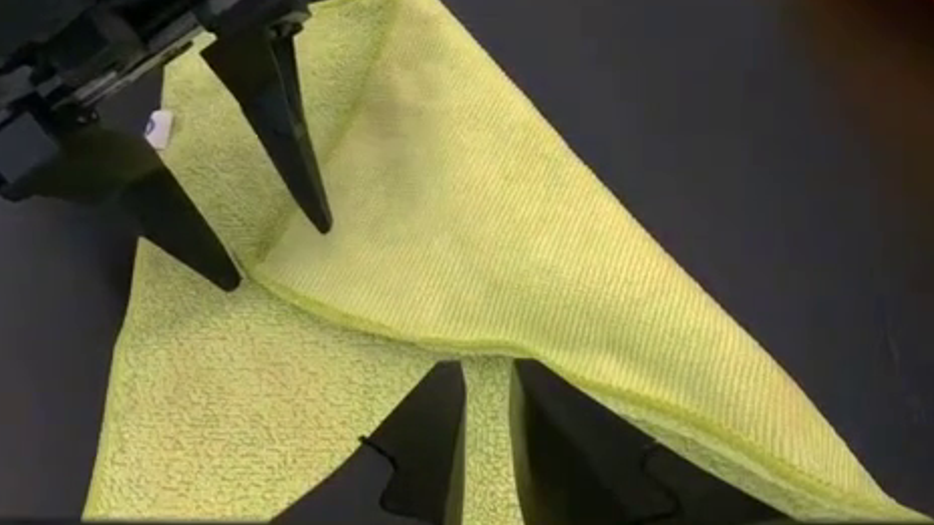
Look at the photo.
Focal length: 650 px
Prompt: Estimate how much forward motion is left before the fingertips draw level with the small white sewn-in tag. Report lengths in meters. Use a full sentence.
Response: For the fingertips to be even with the small white sewn-in tag, the arm must advance 0.212 meters.

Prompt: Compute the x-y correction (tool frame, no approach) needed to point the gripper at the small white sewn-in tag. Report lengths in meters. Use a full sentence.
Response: Lining the jaws up with the small white sewn-in tag requires a translation of 0.132 meters left and 0.017 meters up.

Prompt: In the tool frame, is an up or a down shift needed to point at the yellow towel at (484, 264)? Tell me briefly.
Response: It's down in the gripper's frame.

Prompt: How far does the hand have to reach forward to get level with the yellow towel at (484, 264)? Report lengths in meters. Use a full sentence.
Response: The fingertips would draw level with the yellow towel after a forward move of 0.131 meters.

